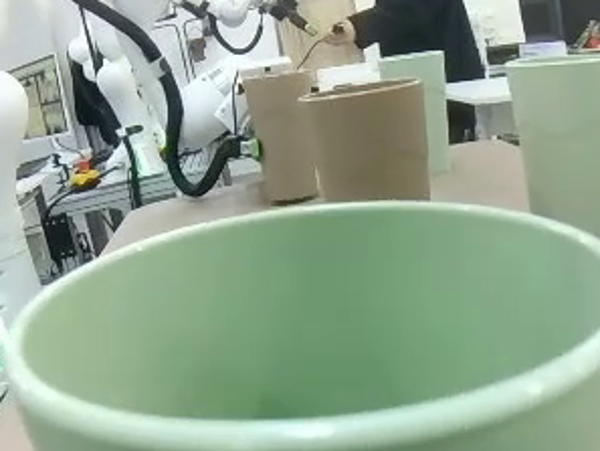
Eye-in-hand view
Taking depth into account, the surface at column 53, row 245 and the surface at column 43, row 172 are 34.2cm apart.
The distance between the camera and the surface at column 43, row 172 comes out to 265.2cm.
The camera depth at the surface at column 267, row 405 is 12.5cm.
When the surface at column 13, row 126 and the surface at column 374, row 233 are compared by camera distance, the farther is the surface at column 13, row 126.
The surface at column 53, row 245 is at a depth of 246.6cm.
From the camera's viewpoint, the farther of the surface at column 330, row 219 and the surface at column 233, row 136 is the surface at column 233, row 136.
